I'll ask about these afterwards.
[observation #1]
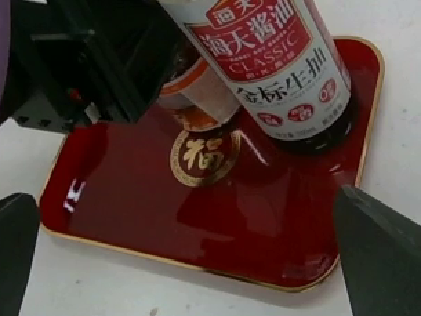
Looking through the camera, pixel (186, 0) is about 225 millimetres away.
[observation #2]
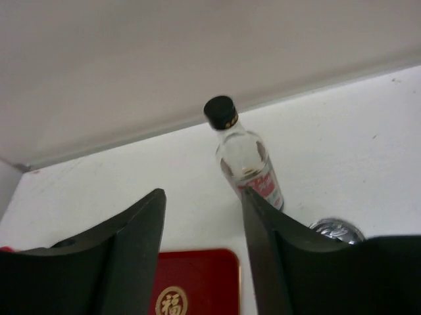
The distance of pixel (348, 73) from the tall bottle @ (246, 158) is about 380 millimetres.
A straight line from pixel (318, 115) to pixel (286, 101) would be 78 millimetres long.
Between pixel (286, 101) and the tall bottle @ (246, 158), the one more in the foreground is the tall bottle @ (246, 158).
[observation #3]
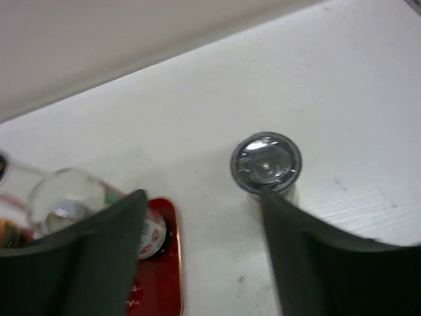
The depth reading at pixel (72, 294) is 68 millimetres.
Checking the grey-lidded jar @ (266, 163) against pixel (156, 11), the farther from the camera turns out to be pixel (156, 11).
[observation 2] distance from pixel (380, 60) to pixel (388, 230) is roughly 337 millimetres
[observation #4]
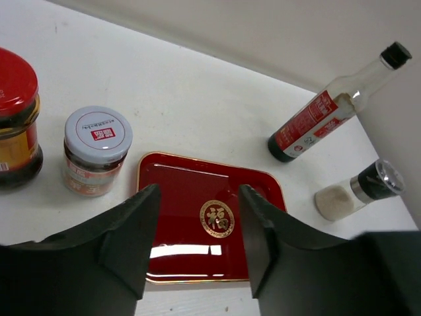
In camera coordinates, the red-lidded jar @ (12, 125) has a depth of 193 millimetres.
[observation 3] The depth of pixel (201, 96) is 459 millimetres.
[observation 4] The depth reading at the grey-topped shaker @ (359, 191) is 419 millimetres.
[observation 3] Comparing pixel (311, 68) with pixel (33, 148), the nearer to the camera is pixel (311, 68).
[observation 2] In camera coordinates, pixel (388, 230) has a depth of 360 millimetres.
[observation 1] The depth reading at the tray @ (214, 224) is 354 millimetres.
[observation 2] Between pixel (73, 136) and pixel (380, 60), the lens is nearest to pixel (380, 60).
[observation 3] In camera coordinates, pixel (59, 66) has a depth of 534 millimetres.
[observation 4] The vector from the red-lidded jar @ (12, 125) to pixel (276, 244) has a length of 215 millimetres.
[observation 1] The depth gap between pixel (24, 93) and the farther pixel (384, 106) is 96 millimetres.
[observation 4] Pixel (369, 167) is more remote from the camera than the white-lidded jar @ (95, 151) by 182 millimetres.
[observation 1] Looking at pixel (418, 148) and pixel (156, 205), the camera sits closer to pixel (418, 148).
